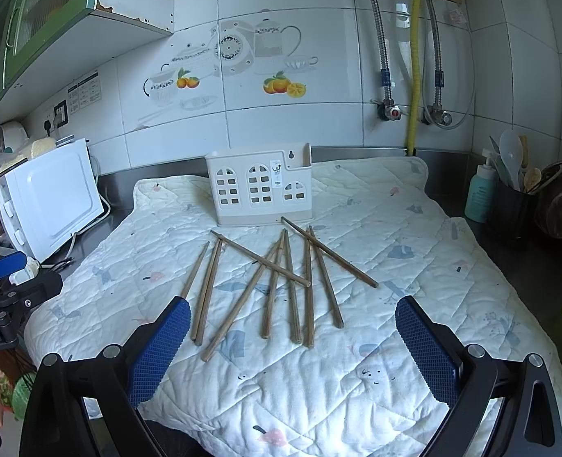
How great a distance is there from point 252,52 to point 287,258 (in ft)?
1.570

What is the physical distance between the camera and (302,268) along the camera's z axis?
0.357 meters

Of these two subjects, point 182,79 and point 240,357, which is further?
point 182,79

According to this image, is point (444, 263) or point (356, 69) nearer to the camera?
point (444, 263)

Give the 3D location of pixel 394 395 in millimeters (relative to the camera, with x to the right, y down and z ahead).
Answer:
(100, 149, 172)

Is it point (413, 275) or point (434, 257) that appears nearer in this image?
point (413, 275)

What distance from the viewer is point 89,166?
569 millimetres

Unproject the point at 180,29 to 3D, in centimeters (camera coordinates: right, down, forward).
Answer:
(-26.5, -50.6, 45.8)

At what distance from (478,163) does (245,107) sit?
2.001ft

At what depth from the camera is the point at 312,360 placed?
0.222 m

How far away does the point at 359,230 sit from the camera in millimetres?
437

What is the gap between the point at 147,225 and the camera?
0.537 metres

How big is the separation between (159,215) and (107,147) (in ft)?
1.072

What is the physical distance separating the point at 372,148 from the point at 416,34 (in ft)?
1.000

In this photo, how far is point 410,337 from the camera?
86mm

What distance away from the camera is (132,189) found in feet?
2.204

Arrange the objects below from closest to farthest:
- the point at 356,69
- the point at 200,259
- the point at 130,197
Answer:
the point at 200,259 → the point at 356,69 → the point at 130,197

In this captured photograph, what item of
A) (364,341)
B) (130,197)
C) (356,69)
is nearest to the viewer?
(364,341)

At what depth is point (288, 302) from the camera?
11.80 inches

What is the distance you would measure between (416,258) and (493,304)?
142 millimetres

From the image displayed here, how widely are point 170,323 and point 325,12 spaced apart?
0.652 metres

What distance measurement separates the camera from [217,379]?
0.208 m

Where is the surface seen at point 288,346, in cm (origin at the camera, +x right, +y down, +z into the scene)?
(0.7, 12.2, 24.1)
